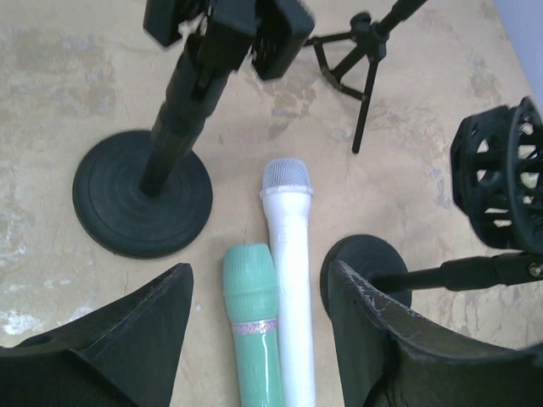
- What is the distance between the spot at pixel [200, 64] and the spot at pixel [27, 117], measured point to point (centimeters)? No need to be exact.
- approx. 22 cm
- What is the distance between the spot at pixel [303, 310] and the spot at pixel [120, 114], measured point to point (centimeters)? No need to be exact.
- approx. 23 cm
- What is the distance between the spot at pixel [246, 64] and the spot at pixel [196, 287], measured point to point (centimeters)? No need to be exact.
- approx. 24 cm
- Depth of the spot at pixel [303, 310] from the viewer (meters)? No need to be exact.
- approx. 0.31 m
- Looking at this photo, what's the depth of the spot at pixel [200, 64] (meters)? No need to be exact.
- approx. 0.14 m
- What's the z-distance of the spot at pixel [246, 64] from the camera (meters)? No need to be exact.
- approx. 0.39 m
